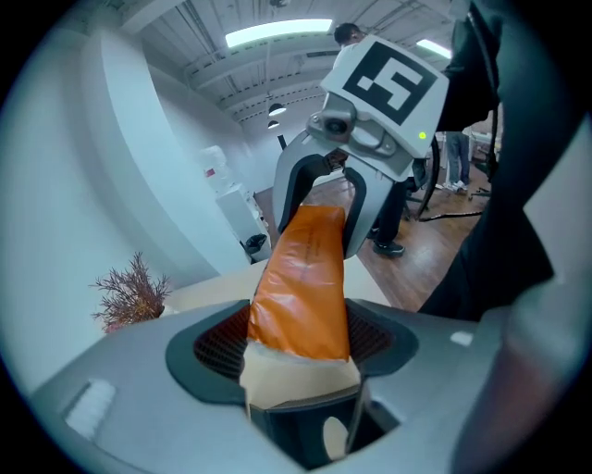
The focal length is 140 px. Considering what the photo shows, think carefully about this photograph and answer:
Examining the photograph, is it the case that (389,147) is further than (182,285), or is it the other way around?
(182,285)

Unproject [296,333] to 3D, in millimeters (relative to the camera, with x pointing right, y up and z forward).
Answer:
(1, -61, 75)

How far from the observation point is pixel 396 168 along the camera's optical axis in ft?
0.344

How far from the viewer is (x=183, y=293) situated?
0.455 metres

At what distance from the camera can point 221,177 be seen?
1198 millimetres

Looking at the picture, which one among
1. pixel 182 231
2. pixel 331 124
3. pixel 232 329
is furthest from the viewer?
pixel 182 231

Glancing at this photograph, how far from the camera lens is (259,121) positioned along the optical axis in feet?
12.254

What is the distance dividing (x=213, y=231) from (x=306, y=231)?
3.550ft

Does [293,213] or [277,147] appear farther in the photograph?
[277,147]

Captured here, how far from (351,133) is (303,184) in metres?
0.078

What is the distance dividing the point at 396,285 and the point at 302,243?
1212mm

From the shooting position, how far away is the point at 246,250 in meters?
1.475

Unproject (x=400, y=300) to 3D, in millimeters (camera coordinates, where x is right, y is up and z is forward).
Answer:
(789, -495, 837)

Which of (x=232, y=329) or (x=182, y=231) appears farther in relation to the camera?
(x=182, y=231)

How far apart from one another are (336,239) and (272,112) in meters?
4.032

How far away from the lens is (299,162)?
13.4 cm

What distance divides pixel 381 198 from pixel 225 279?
511 mm

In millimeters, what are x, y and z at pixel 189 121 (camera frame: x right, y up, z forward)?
(-1463, 1553, 1306)

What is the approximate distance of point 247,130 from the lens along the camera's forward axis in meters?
3.797

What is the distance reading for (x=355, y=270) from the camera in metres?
0.334

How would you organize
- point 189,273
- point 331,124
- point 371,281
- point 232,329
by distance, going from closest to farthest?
point 232,329 → point 331,124 → point 371,281 → point 189,273

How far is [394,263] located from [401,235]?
396 millimetres

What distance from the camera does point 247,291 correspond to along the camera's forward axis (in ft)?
1.265
